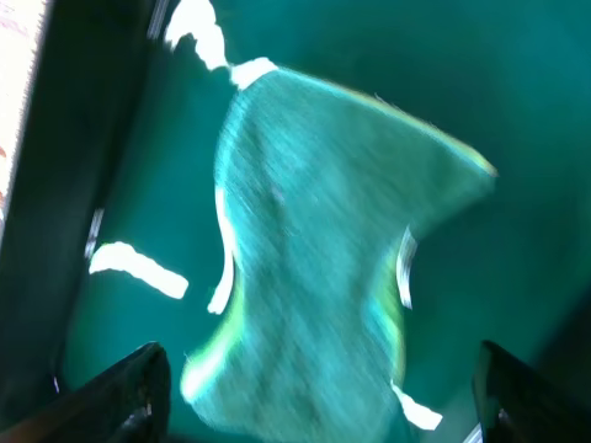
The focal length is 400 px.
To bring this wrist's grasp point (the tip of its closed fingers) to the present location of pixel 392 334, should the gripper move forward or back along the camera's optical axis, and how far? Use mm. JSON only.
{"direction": "forward", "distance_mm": 30}

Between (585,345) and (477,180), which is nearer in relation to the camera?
(477,180)

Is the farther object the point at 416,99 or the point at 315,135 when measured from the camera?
the point at 416,99

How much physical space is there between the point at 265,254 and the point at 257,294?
0.51 inches

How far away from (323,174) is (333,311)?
41 mm

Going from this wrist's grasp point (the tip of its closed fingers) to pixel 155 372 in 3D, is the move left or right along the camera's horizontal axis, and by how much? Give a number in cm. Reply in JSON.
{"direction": "left", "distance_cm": 3.8}

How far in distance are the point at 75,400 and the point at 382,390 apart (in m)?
0.088

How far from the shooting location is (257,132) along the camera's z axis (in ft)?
0.335

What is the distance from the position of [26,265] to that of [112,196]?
34 mm

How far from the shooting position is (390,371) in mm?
123

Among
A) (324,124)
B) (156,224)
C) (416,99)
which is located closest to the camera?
(324,124)

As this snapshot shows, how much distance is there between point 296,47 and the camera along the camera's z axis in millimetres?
123

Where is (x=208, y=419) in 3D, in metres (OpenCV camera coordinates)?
(-0.028, 0.065, 0.133)

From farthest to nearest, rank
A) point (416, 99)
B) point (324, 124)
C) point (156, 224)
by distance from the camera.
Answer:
point (156, 224)
point (416, 99)
point (324, 124)

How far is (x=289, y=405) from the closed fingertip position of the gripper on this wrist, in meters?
0.043

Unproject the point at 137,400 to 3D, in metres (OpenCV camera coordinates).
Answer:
(-0.033, 0.037, 0.085)

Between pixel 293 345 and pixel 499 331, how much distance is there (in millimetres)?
84

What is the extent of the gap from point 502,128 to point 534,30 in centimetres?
3.0

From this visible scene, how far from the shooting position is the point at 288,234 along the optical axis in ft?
0.360

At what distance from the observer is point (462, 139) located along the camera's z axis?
0.128m

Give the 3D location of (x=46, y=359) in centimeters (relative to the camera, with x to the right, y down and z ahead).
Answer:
(-9.4, 5.3, 15.7)

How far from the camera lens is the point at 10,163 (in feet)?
0.477

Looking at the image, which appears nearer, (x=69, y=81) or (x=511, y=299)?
(x=69, y=81)

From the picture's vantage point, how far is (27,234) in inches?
4.54

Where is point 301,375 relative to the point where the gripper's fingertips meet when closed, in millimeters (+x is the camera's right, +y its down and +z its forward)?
(-3, 14, 30)

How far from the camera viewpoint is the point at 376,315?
119 millimetres

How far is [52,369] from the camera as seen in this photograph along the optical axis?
163 mm
